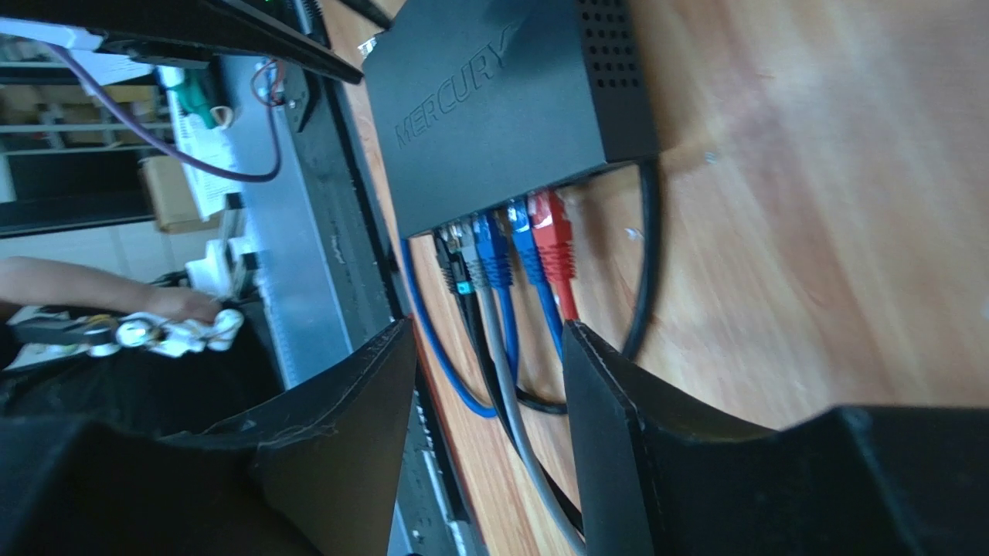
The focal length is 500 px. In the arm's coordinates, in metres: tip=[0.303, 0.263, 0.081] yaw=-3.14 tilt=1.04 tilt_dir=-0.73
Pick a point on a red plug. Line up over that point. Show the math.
Red plug: at (555, 238)
Spot straight below the gripper: (625, 291)
Error right in the picture ≈ -0.016 m
Error up in the picture ≈ 0.021 m
Picture right, in the arm's axes = (cos(yaw), sin(yaw)) = (cos(-3.14), sin(-3.14)) = (-1.000, -0.002)
Picture up, in the arm's axes = (-sin(yaw), cos(yaw)) = (0.002, -1.000)
Move = error right × picture right + error up × picture up = -0.016 × (-1.000, -0.002) + 0.021 × (0.002, -1.000) = (0.016, -0.021) m
Target = tip + move = (0.303, 0.263) + (0.016, -0.021) = (0.319, 0.242) m
Length of the move = √(0.016² + (-0.021)²) = 0.026 m
Lined up before moving (within 0.02 m)? 0.026 ≥ 0.02, so no
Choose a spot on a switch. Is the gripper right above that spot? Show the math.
Switch: at (498, 93)
Spot straight below the gripper: (625, 291)
Error right in the picture ≈ -0.036 m
Error up in the picture ≈ 0.072 m
Picture right, in the arm's axes = (cos(yaw), sin(yaw)) = (cos(-3.14), sin(-3.14)) = (-1.000, -0.002)
Picture up, in the arm's axes = (-sin(yaw), cos(yaw)) = (0.002, -1.000)
Move = error right × picture right + error up × picture up = -0.036 × (-1.000, -0.002) + 0.072 × (0.002, -1.000) = (0.036, -0.072) m
Target = tip + move = (0.303, 0.263) + (0.036, -0.072) = (0.339, 0.191) m
Length of the move = √(0.036² + (-0.072)²) = 0.080 m
Lined up (within 0.02 m)? 0.080 ≥ 0.02, so no
